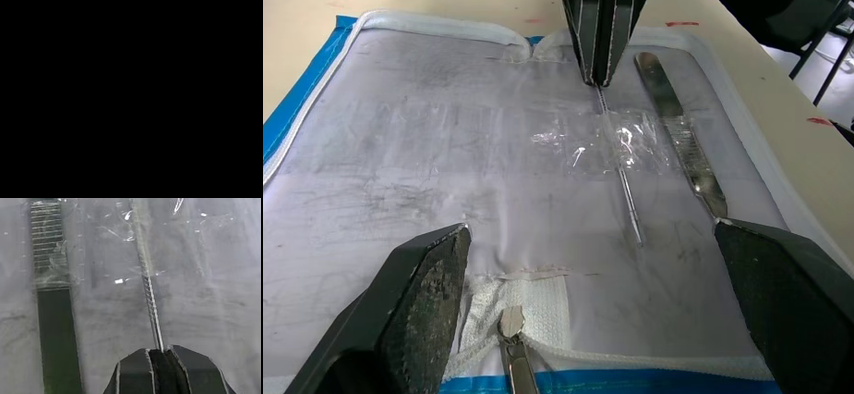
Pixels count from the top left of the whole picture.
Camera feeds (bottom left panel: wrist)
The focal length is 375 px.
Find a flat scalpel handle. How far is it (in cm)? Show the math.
Pixel: (50, 319)
Edges: (36, 297), (69, 295)
Size in the image = √((69 - 36)² + (297 - 295)²) = 33 px
Physical size ≈ 1.1 cm
Depth = focal length × physical size / size in the image = 375 × 1.1 / 33 = 12.5 cm
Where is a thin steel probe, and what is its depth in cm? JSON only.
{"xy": [145, 270], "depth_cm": 11.9}
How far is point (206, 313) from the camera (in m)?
0.115
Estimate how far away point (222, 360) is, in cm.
11.1
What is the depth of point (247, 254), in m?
0.122
